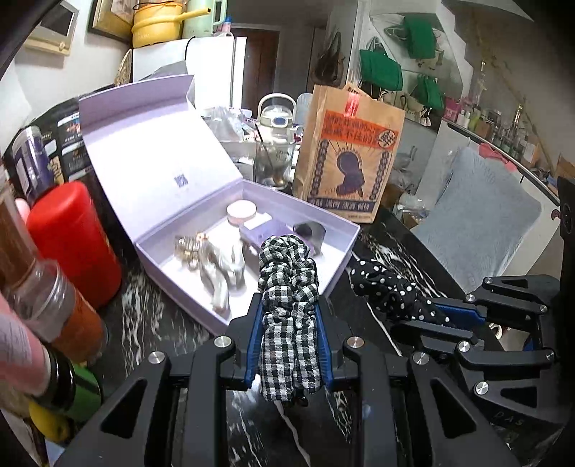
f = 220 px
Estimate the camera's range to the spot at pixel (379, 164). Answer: 34.0 centimeters
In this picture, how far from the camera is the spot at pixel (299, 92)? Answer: 267.7 centimeters
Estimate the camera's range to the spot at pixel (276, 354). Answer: 9.2 centimeters
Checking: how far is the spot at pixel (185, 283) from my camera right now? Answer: 26.6 centimeters
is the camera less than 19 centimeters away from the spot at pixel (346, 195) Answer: Nope
